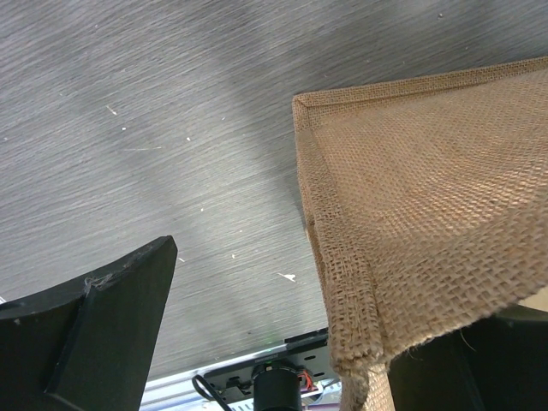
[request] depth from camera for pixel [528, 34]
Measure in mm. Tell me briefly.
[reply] Pixel [528, 34] is at a depth of 259 millimeters.
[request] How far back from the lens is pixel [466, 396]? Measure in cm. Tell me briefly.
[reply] The distance from the camera to pixel [466, 396] is 8.7 centimeters.
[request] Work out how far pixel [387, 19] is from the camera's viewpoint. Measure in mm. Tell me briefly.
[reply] Pixel [387, 19] has a depth from the camera of 251 millimeters.
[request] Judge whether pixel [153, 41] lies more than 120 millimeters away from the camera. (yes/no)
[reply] yes
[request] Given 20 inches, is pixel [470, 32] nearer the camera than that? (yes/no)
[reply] yes
